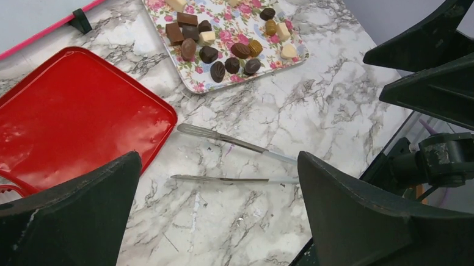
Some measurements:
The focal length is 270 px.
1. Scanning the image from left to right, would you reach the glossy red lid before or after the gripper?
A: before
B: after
A: before
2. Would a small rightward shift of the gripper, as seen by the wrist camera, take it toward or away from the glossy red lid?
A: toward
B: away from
B: away from
